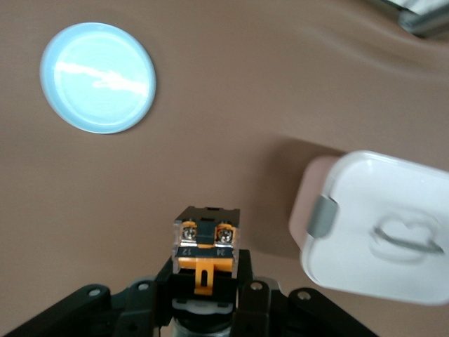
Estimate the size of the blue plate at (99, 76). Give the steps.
Physical size ~ 19.1 cm
Edges: (41, 77), (155, 77)
Size in pixels = 155 - 41 = 114 px
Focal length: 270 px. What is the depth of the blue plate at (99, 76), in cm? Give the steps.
Distance from the camera = focal length * physical size / size in pixels = 270 * 19.1 / 114 = 45.2 cm
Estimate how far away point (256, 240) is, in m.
0.59
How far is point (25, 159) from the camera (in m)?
0.50
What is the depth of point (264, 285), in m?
0.12
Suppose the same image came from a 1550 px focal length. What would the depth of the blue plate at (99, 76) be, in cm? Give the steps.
Distance from the camera = focal length * physical size / size in pixels = 1550 * 19.1 / 114 = 259.7 cm
